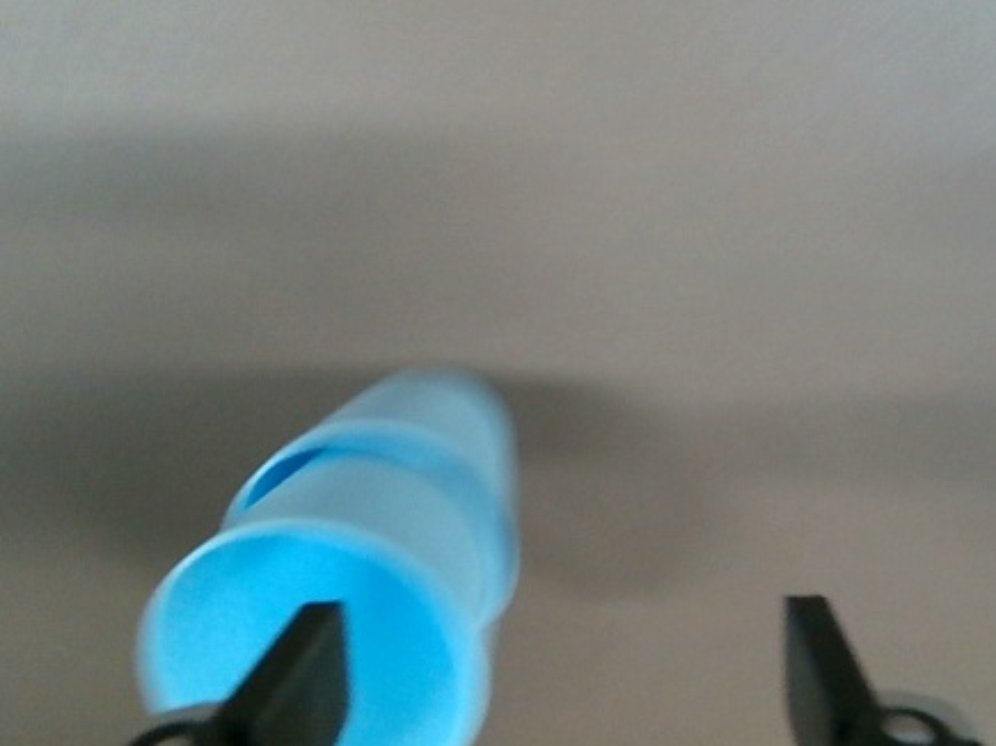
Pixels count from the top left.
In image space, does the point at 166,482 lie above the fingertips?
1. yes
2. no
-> 1
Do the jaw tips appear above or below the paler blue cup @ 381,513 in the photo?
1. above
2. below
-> 2
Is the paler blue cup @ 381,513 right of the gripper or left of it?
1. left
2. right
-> 1
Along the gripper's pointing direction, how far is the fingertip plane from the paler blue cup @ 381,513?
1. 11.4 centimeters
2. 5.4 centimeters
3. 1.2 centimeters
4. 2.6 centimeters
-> 4
